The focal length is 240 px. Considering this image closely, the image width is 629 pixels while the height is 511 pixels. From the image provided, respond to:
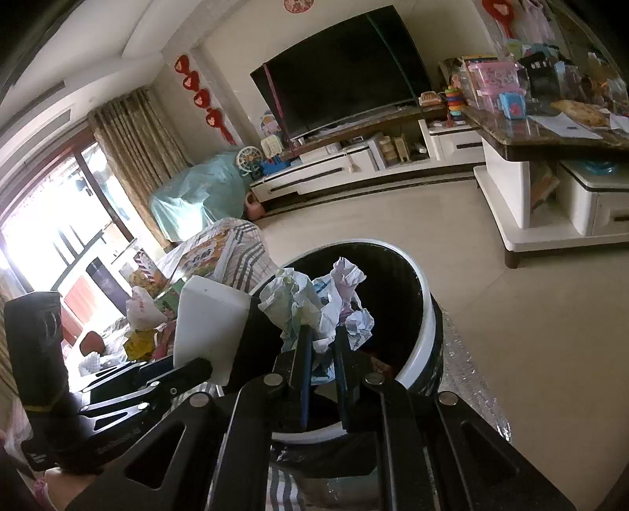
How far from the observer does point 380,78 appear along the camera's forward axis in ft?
3.83

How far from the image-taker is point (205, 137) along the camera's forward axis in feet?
6.52

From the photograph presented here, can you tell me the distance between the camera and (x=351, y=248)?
0.23 meters

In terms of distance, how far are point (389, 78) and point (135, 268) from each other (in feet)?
5.50

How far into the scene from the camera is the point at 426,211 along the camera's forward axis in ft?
3.50

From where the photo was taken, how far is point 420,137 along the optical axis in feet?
4.38

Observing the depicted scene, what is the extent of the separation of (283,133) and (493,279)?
171.0cm

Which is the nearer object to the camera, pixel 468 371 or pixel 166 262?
pixel 468 371

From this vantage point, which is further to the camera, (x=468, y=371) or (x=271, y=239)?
(x=271, y=239)

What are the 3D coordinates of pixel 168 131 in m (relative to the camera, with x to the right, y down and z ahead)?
(-1.665, -1.539, 1.950)

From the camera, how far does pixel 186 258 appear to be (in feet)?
1.55

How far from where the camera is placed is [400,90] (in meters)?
1.19

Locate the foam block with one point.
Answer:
(208, 326)

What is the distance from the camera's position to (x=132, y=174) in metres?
1.69

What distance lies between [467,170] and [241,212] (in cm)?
165.8

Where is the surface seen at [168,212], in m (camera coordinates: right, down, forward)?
(-1.347, -0.527, 1.823)

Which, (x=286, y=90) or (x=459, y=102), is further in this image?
(x=286, y=90)

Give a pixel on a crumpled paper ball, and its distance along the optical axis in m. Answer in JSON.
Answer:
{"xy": [315, 303], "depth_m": 0.134}

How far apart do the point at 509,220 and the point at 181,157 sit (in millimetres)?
2867
